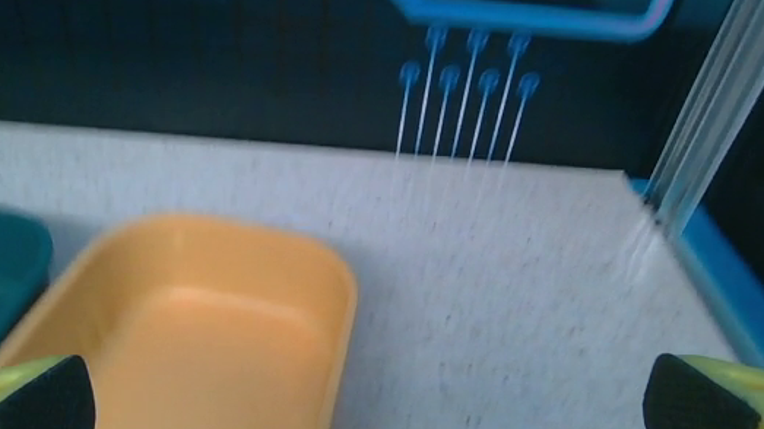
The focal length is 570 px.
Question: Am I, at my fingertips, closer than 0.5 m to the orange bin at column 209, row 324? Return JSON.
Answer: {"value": true}

